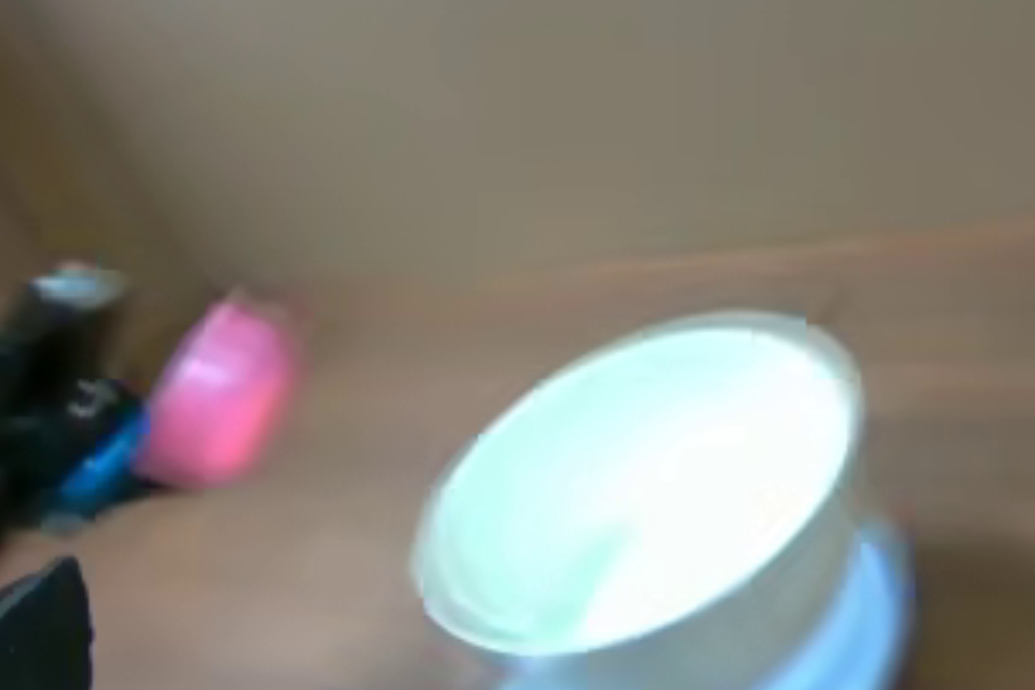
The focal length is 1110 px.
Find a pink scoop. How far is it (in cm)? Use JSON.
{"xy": [220, 394], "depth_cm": 43.4}
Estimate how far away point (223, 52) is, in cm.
91.1
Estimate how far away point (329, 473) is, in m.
0.708
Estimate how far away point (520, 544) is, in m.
0.456
